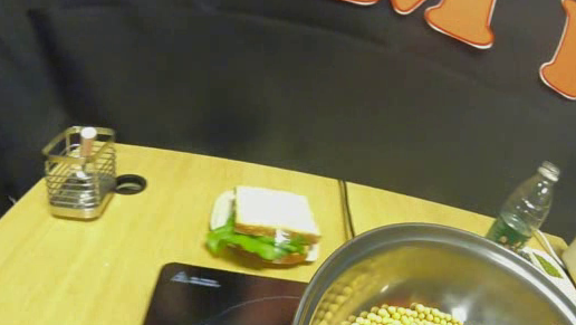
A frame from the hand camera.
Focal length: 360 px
Comparing the round stainless steel pot located at (x=480, y=268) with the sandwich located at (x=262, y=223), the object at greater depth is the sandwich.
The photo places the surface at (x=174, y=18) at a depth of 58.9 centimetres.
The range from the camera to the surface at (x=80, y=286) is 29.5 centimetres.
